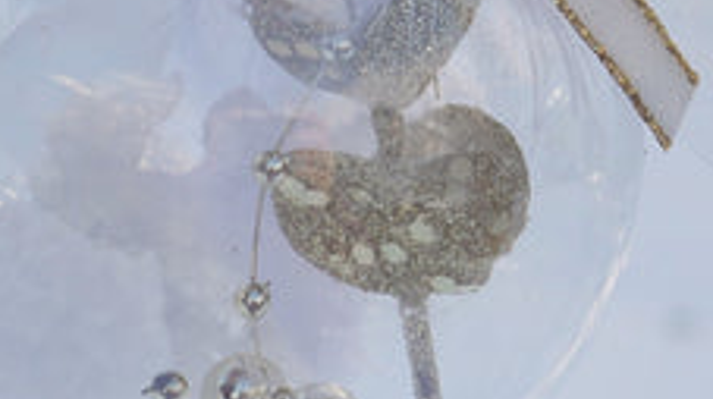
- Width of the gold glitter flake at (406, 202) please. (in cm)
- 2.2 cm.
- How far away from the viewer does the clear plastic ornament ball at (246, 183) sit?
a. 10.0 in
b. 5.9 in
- a
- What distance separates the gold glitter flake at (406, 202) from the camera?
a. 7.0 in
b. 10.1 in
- b
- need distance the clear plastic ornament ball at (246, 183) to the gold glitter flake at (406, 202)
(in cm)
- 1.4 cm.
